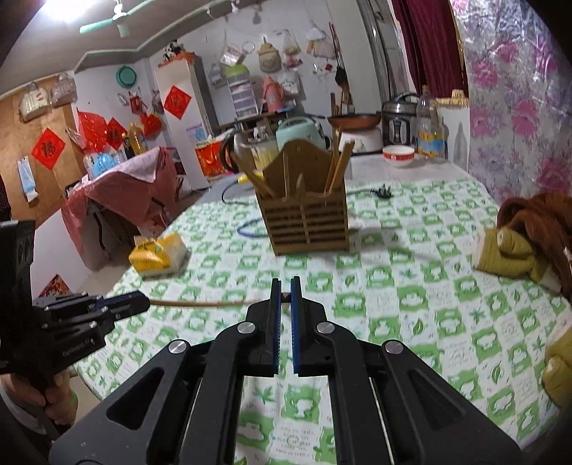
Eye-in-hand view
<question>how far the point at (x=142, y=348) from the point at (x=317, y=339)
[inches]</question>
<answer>Roughly 13.8 inches.</answer>
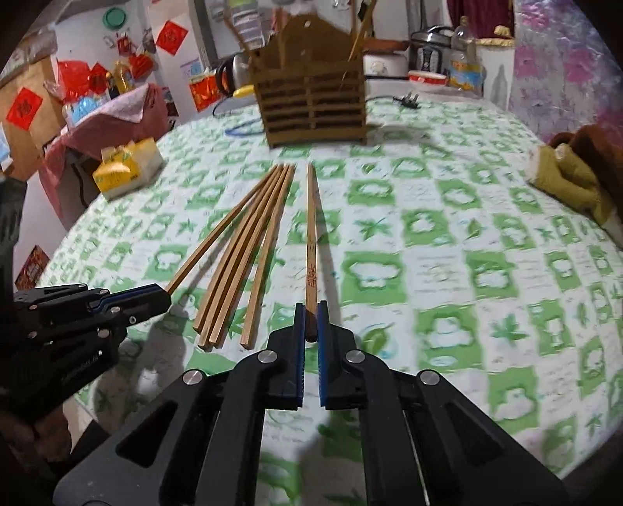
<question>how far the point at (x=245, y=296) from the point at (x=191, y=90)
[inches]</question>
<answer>Roughly 87.3 inches.</answer>
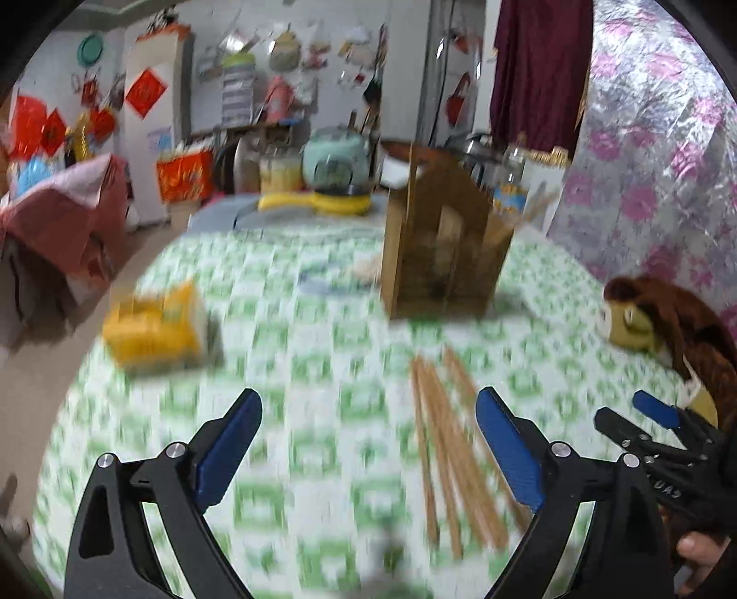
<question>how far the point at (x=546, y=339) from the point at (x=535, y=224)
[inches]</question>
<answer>Roughly 28.7 inches.</answer>
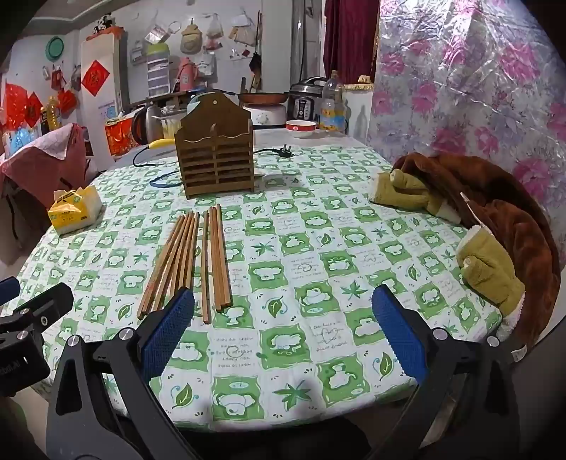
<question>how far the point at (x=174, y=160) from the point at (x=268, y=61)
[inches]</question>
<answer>Roughly 77.9 inches.</answer>
